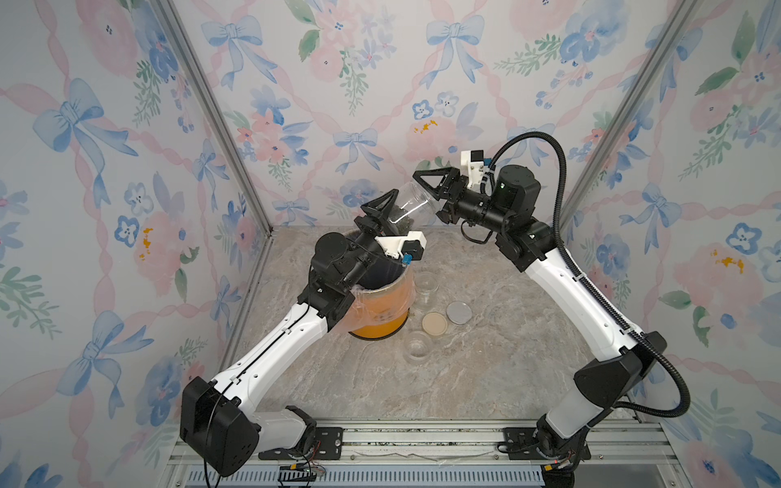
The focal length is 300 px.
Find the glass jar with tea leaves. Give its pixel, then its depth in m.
(427, 287), 0.930 m
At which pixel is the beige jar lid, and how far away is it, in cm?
(435, 323), 95.8 cm
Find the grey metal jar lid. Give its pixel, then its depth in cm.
(457, 312), 99.2 cm
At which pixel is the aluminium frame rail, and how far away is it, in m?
(370, 453), 0.750 m
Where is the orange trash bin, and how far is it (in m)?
(384, 330), 0.940 m
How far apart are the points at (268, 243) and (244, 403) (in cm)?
91.3
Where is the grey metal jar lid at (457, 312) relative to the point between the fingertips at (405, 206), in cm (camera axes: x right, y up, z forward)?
18.2, -28.5, 35.6
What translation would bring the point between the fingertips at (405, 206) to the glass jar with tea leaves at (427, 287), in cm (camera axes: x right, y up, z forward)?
7.8, -19.6, 29.3
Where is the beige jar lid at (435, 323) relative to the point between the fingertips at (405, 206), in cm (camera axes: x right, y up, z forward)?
10.4, -31.2, 32.2
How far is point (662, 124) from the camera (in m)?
0.793
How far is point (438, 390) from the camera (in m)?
0.844
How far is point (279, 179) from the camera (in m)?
1.093
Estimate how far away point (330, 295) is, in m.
0.546
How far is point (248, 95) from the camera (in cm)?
87.3
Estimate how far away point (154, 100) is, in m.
0.685
